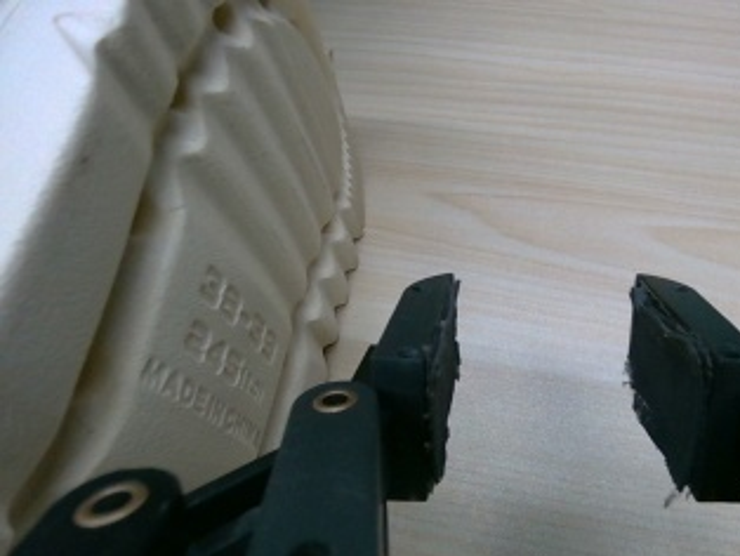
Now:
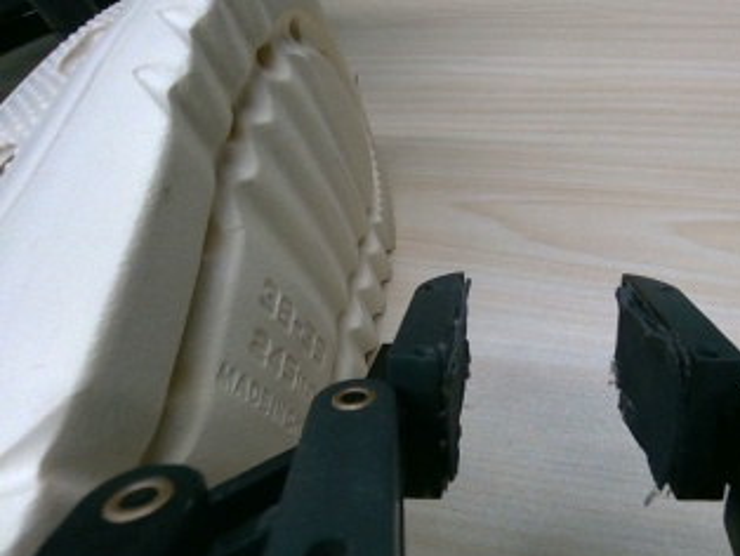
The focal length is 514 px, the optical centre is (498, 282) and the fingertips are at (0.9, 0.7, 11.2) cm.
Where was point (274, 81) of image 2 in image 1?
[232, 47]
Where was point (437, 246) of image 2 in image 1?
[407, 237]
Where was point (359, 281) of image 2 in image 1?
[321, 270]
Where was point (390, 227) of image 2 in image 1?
[359, 214]
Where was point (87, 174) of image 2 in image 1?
out of view
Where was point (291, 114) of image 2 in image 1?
[250, 85]
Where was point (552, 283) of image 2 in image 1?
[526, 283]
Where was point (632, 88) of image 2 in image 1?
[620, 86]
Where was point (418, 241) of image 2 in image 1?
[387, 231]
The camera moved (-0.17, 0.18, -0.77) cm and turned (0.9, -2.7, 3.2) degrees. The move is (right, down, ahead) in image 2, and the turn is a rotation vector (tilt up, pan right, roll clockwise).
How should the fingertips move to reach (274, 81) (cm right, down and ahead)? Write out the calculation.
In image 1: (232, 47)
Lens distortion: small
With the camera's turn undone = (232, 47) rotated by (-0.9, 2.7, -3.2) degrees = (252, 76)
Shift in x = 252 - 274 = -22 px
Pixels from centre = 252 - 498 = -246 px
Depth = (focal length × move right - pixels from centre × move ahead) / shift = (514 × (-0.17) - (-246) × (-0.77)) / (-22) = (-87.38 - 189.42) / (-22) = -276.8 / (-22) = 12.6 cm
Right of the camera = (x - centre x) × depth / focal length = (274 - 498) × 12.6 / 514 = -5.5 cm
Down from the camera = (y - centre y) × depth / focal length = (81 - 282) × 12.6 / 514 = -4.9 cm
Offset = (right, down, depth) - fingertips = (-5.5, -4.9, 12.6) - (0.9, 0.7, 11.2) = (-6.4, -5.6, 1.4) cm
Between the fingers? no
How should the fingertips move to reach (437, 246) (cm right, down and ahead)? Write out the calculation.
In image 1: (407, 237)
Lens distortion: small
With the camera's turn undone = (407, 237) rotated by (-0.9, 2.7, -3.2) degrees = (430, 250)
Shift in x = 430 - 437 = -7 px, too small to triangulate
Depth by eye ≈ 20.1 cm
Right of the camera = (x - centre x) × depth / focal length = (437 - 498) × 20.1 / 514 = -2.4 cm
Down from the camera = (y - centre y) × depth / focal length = (246 - 282) × 20.1 / 514 = -1.4 cm
Offset = (right, down, depth) - fingertips = (-2.4, -1.4, 20.1) - (0.9, 0.7, 11.2) = (-3.3, -2.1, 8.9) cm
Between the fingers? no
